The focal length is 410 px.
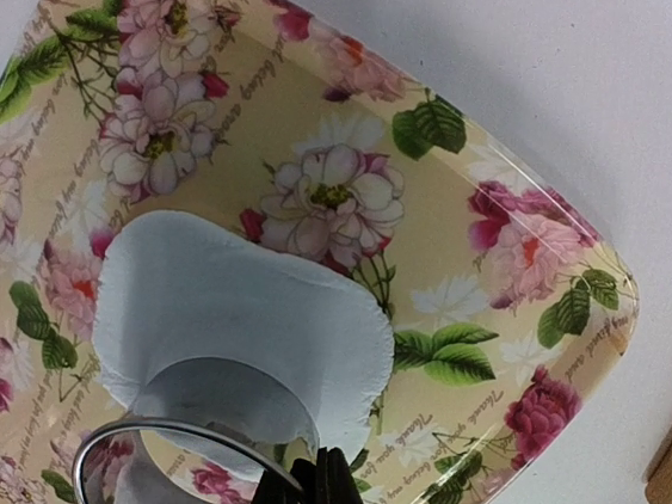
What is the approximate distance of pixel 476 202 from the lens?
0.115 metres

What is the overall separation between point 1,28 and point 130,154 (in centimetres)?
8.0

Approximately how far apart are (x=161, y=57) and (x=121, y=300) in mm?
72

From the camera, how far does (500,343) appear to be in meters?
0.125

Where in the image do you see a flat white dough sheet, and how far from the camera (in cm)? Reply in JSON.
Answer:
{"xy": [239, 309], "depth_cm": 11.2}

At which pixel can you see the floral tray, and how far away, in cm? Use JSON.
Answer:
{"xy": [513, 244], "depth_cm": 11.8}

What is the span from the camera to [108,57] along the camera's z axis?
0.102 m

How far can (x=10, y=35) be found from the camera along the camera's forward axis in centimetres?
9.9

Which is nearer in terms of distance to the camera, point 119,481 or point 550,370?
point 119,481

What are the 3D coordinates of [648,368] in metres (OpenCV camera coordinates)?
(0.131, 0.048, 0.134)

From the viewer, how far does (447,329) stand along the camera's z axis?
12.3 centimetres

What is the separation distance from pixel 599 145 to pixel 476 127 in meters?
0.055

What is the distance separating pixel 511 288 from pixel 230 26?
0.114m

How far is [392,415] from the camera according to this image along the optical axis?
0.129 metres

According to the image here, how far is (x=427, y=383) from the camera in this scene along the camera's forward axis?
0.416 feet

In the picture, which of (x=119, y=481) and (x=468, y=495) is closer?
(x=119, y=481)

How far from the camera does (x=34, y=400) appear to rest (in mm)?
126

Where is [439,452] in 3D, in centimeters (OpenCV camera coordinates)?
(3.8, 7.2, 13.4)

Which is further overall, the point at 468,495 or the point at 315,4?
the point at 468,495

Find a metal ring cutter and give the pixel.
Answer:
(167,471)
